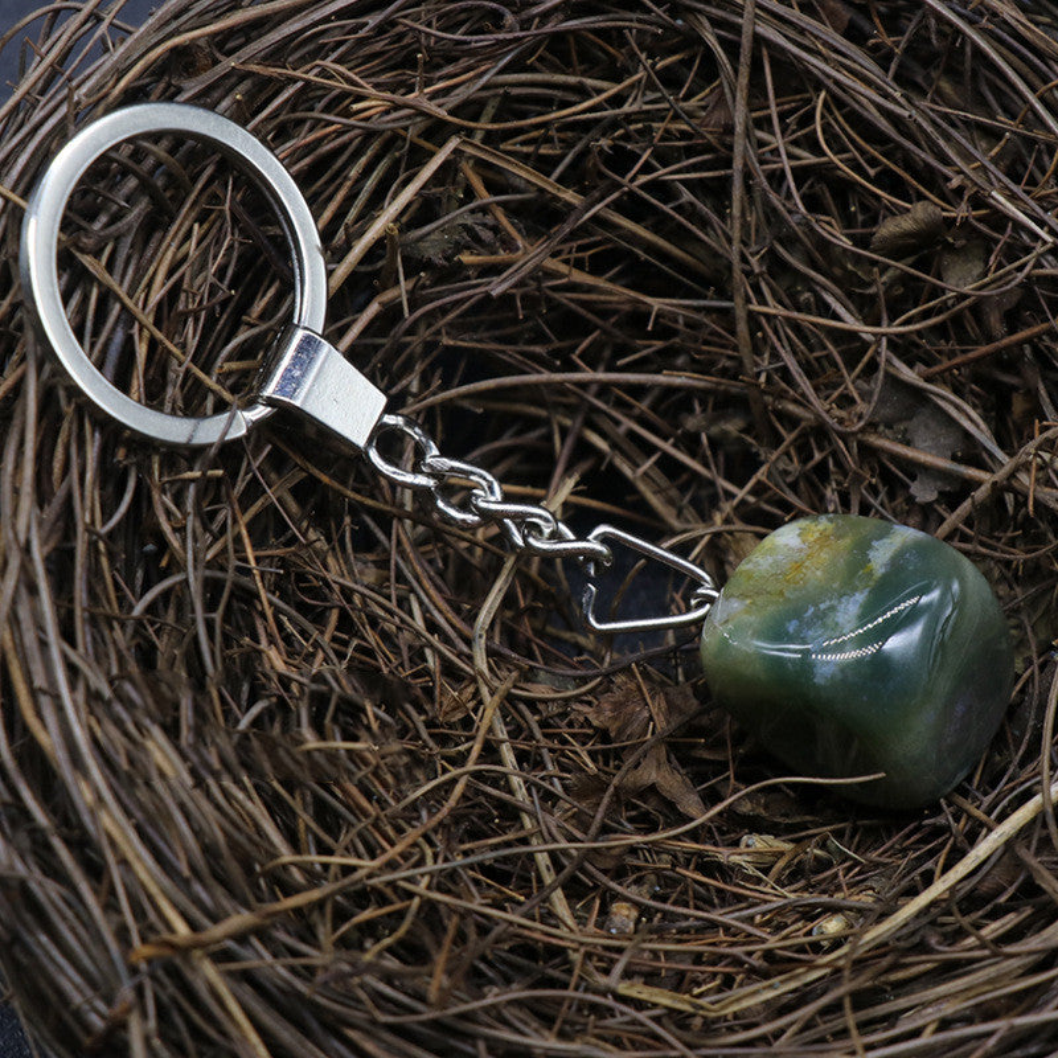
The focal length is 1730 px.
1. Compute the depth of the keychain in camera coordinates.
Estimated at 15.0 centimeters.
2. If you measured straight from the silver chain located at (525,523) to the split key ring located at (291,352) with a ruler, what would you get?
approx 2.6 centimeters
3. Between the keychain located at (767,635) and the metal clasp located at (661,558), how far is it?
Straight line: 1.3 centimeters.
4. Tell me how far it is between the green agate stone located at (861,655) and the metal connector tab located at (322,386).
Around 5.1 centimeters.
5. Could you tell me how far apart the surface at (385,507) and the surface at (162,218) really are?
Close to 3.2 centimeters.
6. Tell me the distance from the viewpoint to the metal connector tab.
About 14.7 centimeters from the camera.
